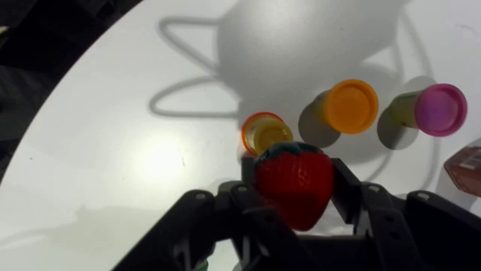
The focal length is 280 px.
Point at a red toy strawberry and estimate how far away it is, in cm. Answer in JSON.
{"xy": [295, 184], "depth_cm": 14.0}
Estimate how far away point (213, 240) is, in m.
0.118
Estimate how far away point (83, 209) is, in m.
0.301
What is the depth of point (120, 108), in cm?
29.2
